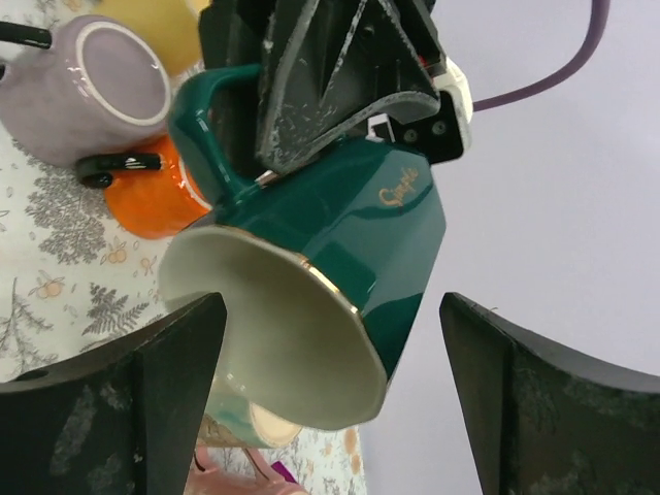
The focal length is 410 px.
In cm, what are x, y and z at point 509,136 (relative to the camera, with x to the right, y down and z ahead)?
(24.2, -15.9, 55.3)

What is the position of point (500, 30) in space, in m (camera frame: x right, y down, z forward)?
(0.232, -0.309, 0.557)

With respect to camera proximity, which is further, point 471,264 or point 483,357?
point 471,264

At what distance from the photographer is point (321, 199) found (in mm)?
120

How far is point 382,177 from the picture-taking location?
14.0 centimetres

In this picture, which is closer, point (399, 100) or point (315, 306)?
point (315, 306)

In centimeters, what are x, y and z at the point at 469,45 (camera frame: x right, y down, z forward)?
(19.6, -29.7, 57.8)

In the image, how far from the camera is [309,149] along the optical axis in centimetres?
13.0

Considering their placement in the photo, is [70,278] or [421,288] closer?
[421,288]

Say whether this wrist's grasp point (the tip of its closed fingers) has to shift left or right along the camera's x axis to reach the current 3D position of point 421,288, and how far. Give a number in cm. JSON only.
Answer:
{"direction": "right", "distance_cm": 3.3}

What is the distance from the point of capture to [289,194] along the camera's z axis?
0.389ft

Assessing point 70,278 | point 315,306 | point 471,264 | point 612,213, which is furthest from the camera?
point 471,264

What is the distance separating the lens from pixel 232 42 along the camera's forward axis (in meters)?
0.14

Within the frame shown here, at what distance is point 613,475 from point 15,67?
365 mm

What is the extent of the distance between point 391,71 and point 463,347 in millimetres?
118

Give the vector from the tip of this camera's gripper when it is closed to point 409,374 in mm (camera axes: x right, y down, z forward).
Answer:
(120, 172, 479)

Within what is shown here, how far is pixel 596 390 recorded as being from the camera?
2.42 inches

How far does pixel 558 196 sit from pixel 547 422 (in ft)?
1.73

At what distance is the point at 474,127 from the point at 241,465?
526mm

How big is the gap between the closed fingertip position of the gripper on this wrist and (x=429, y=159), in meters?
0.14

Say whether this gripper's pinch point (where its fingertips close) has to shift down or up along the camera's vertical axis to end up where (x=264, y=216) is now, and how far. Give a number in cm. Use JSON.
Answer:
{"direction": "up", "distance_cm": 2.9}

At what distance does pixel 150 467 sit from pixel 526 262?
0.55 m

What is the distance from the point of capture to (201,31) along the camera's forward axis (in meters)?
0.15

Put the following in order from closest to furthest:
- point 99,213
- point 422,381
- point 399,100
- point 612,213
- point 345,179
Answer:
point 345,179 → point 399,100 → point 99,213 → point 612,213 → point 422,381

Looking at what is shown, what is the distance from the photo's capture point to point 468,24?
579 mm

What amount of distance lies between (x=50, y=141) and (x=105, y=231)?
0.08 m

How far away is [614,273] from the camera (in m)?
0.50
